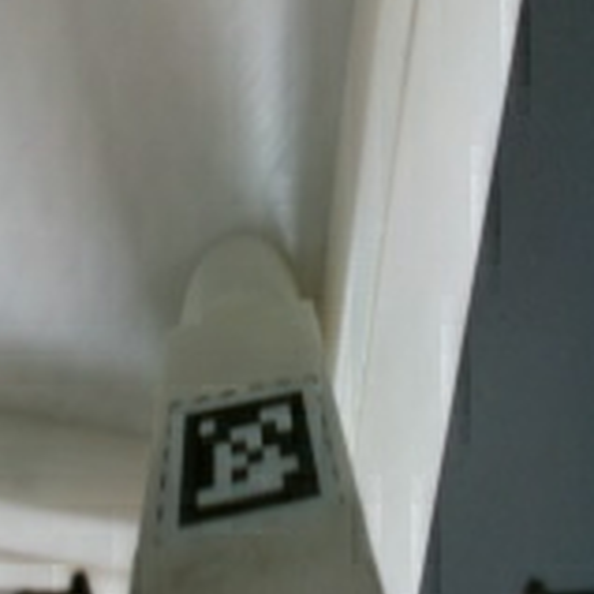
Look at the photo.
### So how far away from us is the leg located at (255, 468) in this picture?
The depth is 8.6 cm.

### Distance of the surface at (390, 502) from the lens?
It's 13.9 cm away.

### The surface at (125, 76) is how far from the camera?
Around 13.9 cm.

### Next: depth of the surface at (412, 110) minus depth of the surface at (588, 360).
-4.8 cm, approximately.

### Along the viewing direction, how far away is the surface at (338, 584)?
7.0 cm from the camera.

